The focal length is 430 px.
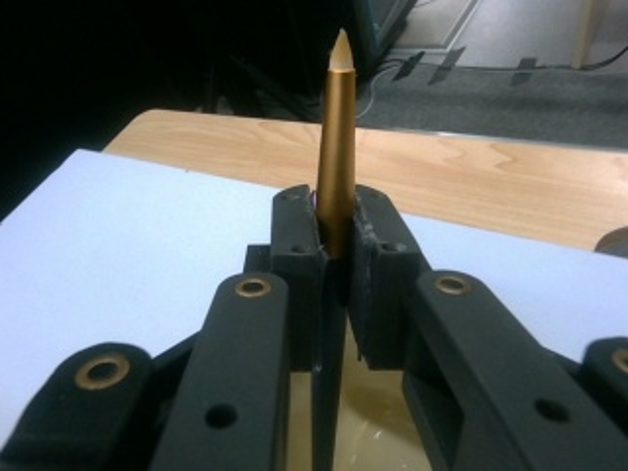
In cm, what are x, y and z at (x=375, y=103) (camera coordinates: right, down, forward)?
(21.6, -46.7, 151.2)

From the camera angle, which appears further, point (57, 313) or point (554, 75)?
point (554, 75)

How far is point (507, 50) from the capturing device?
1.477 metres

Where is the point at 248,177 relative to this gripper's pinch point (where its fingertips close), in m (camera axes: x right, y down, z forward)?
(-0.067, -0.061, 0.291)

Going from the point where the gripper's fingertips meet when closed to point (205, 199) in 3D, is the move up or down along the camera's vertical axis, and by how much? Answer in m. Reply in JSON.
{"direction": "up", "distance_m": 0.038}

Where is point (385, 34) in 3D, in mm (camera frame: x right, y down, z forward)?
(268, -758, 1614)

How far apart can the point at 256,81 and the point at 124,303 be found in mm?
1232

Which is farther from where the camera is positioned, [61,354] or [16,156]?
[16,156]

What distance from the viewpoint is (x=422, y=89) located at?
1478mm

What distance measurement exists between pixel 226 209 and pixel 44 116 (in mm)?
803

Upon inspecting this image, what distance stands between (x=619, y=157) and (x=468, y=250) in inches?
5.40

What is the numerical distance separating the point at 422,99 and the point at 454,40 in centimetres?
35.4

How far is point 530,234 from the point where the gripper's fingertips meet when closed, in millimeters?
218

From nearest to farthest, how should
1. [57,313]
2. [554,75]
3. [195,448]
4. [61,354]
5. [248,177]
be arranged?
1. [195,448]
2. [61,354]
3. [57,313]
4. [248,177]
5. [554,75]

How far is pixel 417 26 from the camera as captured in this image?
5.737 feet

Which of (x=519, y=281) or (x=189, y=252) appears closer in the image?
(x=519, y=281)

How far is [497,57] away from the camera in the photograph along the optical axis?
1.466 metres

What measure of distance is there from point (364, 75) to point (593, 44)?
72.3 centimetres

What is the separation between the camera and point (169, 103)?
1.267 meters

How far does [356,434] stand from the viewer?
0.212 meters

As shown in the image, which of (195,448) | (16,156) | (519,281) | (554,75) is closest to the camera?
(195,448)

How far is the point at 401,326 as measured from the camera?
0.085 meters

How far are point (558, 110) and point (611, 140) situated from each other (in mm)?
172

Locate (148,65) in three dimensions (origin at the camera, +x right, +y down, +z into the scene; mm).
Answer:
(-463, -474, 1166)

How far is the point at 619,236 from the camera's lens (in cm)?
26.7

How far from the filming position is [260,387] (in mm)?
53

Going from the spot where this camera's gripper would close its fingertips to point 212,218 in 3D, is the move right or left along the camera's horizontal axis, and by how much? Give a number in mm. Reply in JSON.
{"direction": "left", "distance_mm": 88}
